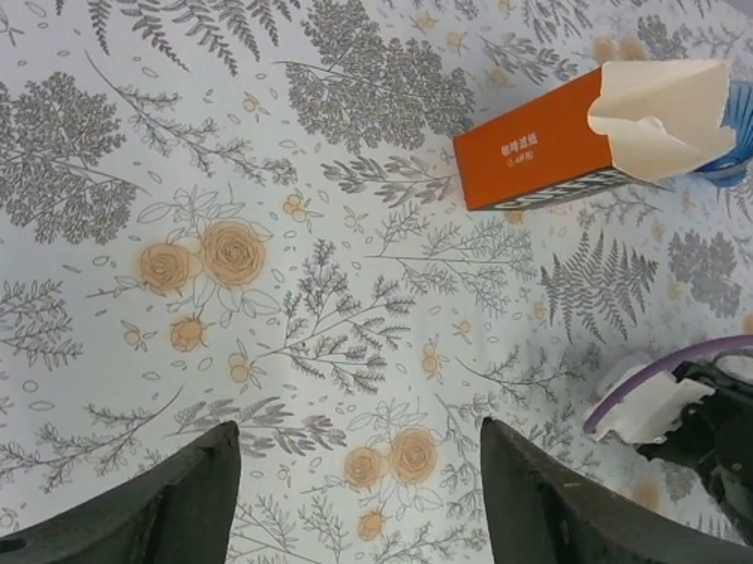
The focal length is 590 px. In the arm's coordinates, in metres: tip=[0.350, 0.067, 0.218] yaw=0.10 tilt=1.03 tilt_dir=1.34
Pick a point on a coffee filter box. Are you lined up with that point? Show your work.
Coffee filter box: at (629, 123)
Where the gripper would land if lowered vertically: (190, 421)
Error right in the image ≈ 0.217 m
Error up in the image ≈ 0.169 m
Image right, in the arm's axes = (cos(yaw), sin(yaw)) = (cos(0.10), sin(0.10)) = (0.995, 0.100)
Image up, in the arm's axes = (-sin(yaw), cos(yaw)) = (-0.100, 0.995)
Move = error right · image right + error up · image up = 0.217 · (0.995, 0.100) + 0.169 · (-0.100, 0.995) = (0.199, 0.190) m
New position = tip + move = (0.350, 0.067) + (0.199, 0.190) = (0.549, 0.257) m
Length of the move = √(0.199² + 0.190²) = 0.275 m
Lined up (within 0.02 m)? 0.275 ≥ 0.02, so no
